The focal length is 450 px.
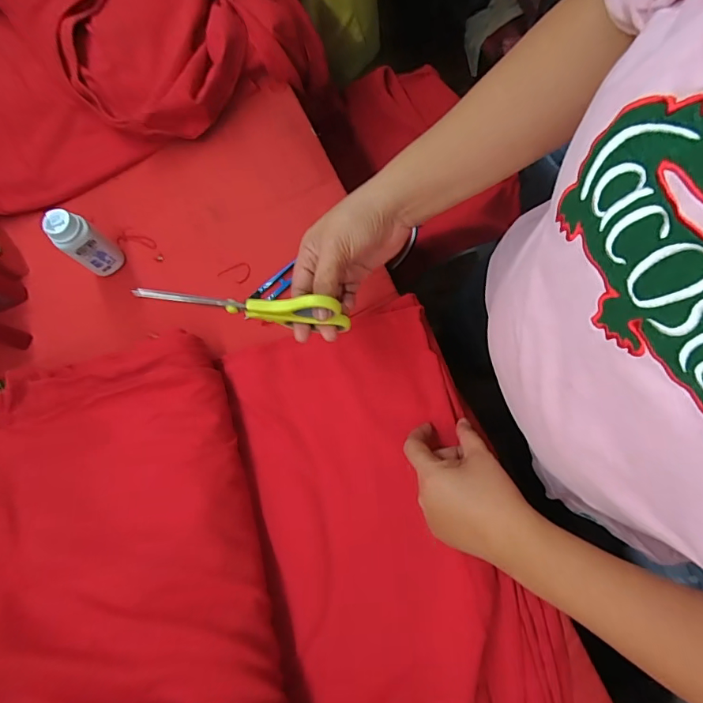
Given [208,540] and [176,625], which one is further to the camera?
[208,540]

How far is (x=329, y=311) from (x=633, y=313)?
232 mm

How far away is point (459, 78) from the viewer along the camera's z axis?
5.271 ft

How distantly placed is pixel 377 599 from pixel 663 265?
0.403 meters

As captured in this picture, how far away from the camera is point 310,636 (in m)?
0.458

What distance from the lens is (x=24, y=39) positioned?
639 millimetres

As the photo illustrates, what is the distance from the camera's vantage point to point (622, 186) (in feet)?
0.674

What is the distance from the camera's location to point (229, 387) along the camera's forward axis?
521mm

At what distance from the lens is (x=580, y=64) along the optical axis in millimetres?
334

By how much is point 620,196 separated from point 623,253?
2.6 cm

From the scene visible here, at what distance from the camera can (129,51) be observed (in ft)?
2.057

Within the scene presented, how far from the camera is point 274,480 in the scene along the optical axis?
0.491 meters

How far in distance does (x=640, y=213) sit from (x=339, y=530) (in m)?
0.399

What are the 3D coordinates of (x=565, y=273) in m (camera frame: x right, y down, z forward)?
(0.122, -0.044, 0.254)

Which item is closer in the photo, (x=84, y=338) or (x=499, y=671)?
(x=499, y=671)

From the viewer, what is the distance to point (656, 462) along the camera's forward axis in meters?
0.237

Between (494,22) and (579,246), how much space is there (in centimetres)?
163.4

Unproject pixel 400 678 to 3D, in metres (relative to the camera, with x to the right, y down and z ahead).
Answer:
(0.047, 0.314, 0.429)

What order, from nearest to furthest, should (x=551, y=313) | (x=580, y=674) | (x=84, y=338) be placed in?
(x=551, y=313) → (x=580, y=674) → (x=84, y=338)

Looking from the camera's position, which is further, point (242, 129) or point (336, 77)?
point (336, 77)

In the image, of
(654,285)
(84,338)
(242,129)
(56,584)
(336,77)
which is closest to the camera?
(654,285)

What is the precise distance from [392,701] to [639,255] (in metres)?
0.445

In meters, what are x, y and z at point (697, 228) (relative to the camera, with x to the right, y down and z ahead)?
(0.135, -0.048, 0.175)
